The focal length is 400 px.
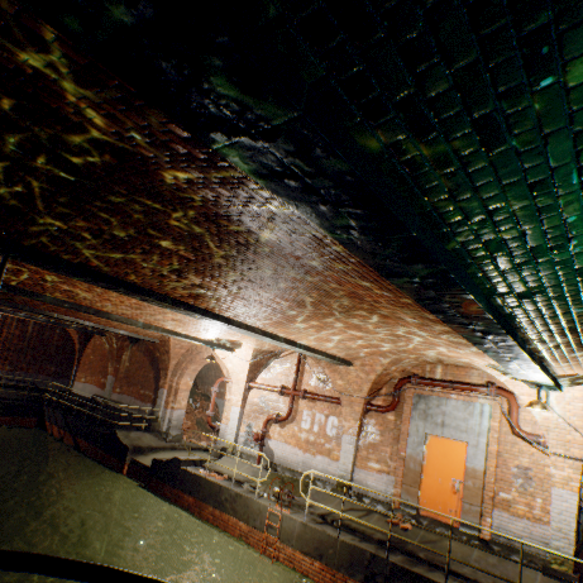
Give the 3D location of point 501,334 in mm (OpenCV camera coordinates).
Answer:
(2407, 513, 4864)

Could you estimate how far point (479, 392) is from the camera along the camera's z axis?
35.8ft

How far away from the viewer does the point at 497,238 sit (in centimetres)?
301

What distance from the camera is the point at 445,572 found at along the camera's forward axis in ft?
26.9

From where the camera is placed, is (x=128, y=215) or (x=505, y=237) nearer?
(x=505, y=237)

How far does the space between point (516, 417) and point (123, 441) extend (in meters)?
13.9

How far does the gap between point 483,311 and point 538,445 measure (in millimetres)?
7560

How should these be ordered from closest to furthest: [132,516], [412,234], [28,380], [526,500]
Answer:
[412,234] < [526,500] < [132,516] < [28,380]

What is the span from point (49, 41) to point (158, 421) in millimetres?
18540

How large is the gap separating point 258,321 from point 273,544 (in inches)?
259

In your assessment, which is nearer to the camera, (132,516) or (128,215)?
(128,215)

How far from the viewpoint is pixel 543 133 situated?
81.7 inches

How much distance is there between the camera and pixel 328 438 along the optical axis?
1309 centimetres

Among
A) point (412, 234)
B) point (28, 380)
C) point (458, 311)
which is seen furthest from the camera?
point (28, 380)

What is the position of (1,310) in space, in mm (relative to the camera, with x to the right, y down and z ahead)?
(-13151, 870, 17351)

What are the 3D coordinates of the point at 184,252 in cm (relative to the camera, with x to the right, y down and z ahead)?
(-147, -52, 541)

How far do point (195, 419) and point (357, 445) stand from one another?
39.2 ft

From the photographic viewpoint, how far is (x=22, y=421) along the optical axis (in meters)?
20.1

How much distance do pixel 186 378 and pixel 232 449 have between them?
4.77 m

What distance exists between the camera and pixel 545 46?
165 cm

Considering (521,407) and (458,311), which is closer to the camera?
(458,311)

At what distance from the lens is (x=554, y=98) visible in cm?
188

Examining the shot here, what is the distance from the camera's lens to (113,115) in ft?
8.13
